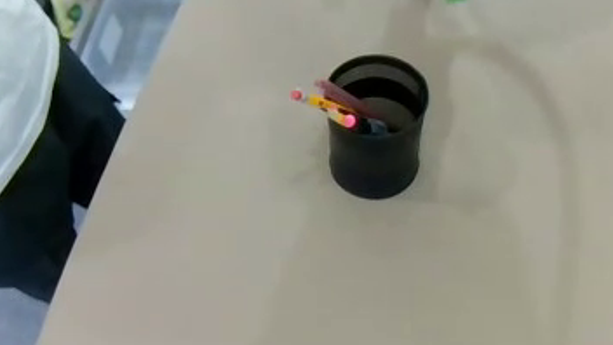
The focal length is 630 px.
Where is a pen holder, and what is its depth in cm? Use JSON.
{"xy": [370, 164], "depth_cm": 50.8}
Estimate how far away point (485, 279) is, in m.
0.518
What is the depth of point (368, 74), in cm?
50.6
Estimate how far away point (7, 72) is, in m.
0.669
